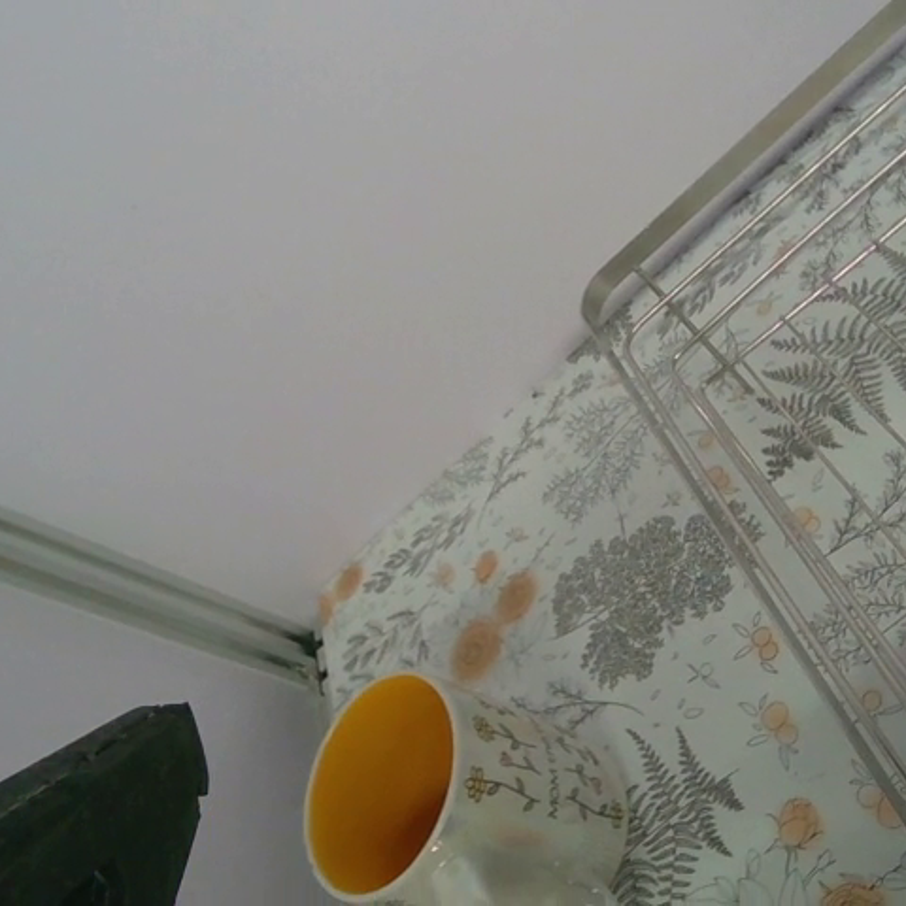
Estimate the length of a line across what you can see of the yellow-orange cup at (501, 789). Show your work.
Physical size: about 13.7 cm
Endpoints: (308, 789), (623, 789)
Size in pixels = 623 - 308 = 315 px
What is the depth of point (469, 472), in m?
0.577
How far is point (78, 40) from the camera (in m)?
0.365
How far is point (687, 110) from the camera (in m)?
0.488
